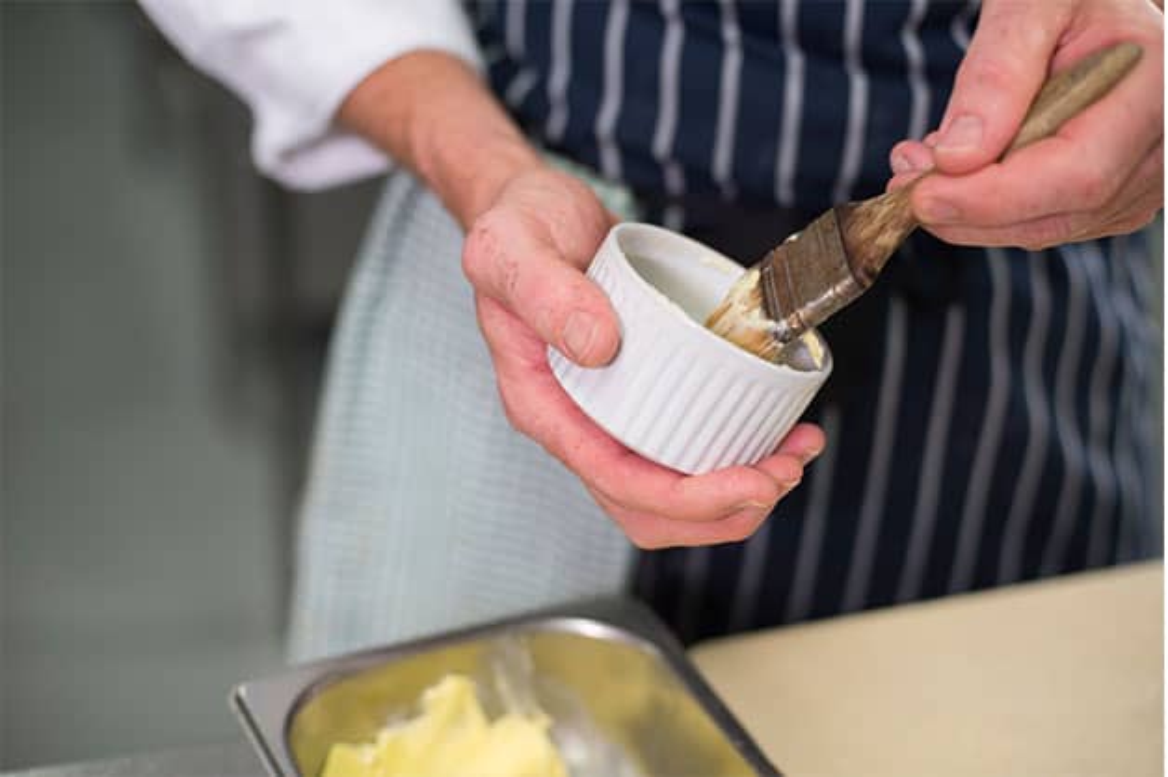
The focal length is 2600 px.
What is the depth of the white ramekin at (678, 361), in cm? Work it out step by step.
Edges: (587, 270), (802, 414)
Physical size ≈ 9.2 cm
Size in the image = √((802 - 587)² + (414 - 270)²) = 259 px
Depth = focal length × physical size / size in the image = 2600 × 9.2 / 259 = 92.4 cm
